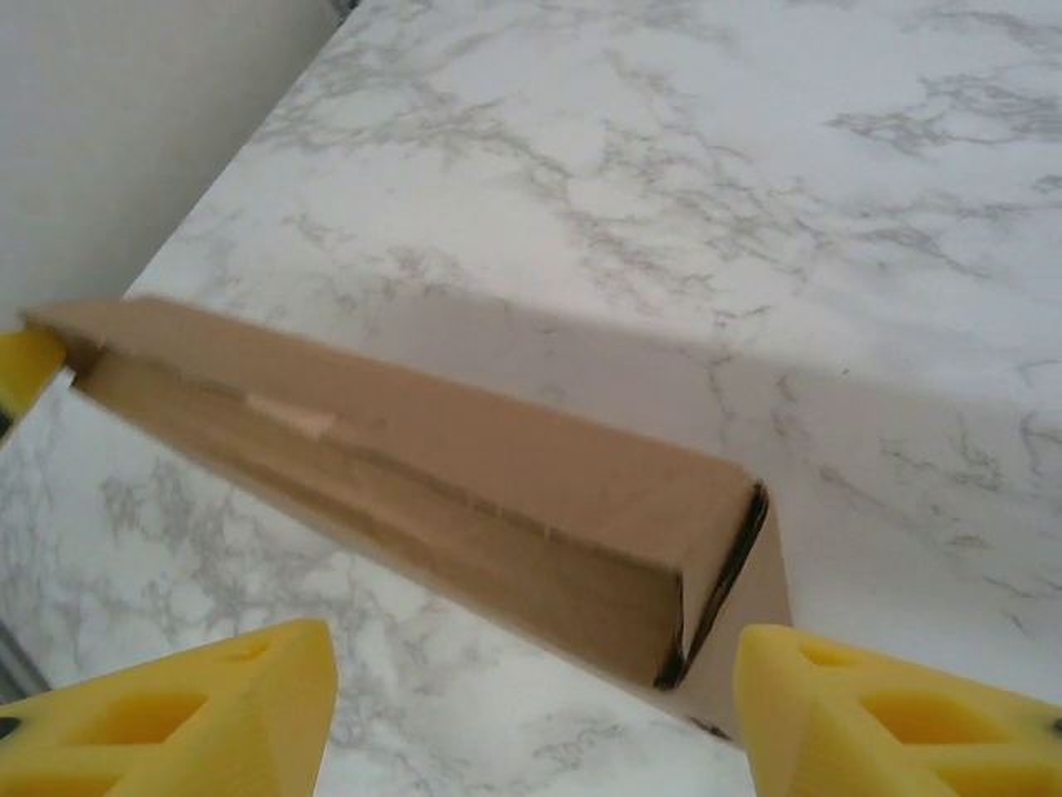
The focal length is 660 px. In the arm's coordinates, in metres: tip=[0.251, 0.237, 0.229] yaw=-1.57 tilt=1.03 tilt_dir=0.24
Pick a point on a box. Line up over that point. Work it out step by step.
Box: at (624, 548)
Going straight down, the gripper lands at: (630, 704)
Error right in the image ≈ 0.008 m
Error up in the image ≈ 0.023 m
Image right, in the arm's axes = (cos(yaw), sin(yaw)) = (cos(-1.57), sin(-1.57)) = (0.001, -1.000)
Image up, in the arm's axes = (-sin(yaw), cos(yaw)) = (1.000, 0.001)
Move = error right × image right + error up × image up = 0.008 × (0.001, -1.000) + 0.023 × (1.000, 0.001) = (0.023, -0.008) m
Target = tip + move = (0.251, 0.237) + (0.023, -0.008) = (0.274, 0.229) m
Length of the move = √(0.023² + (-0.008)²) = 0.024 m
Lined up to begin with (within 0.02 m)? 0.024 ≥ 0.02, so no
